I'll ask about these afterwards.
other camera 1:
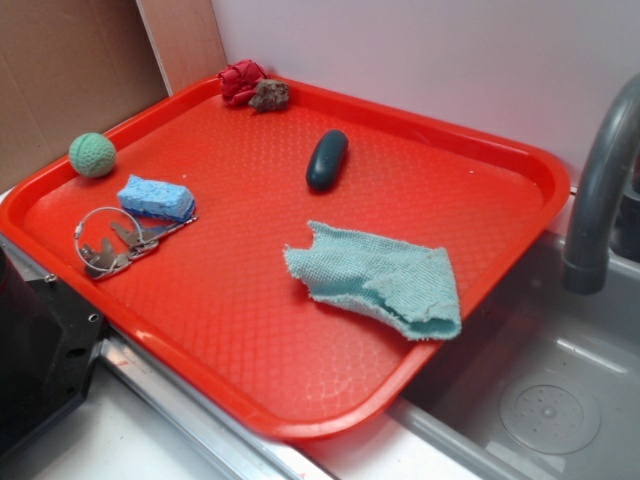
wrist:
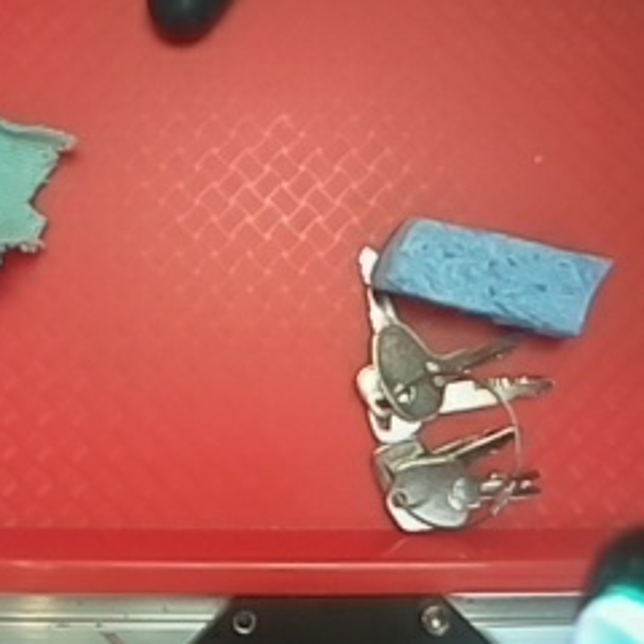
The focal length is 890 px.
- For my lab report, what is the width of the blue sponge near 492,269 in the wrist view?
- 2.7 centimetres
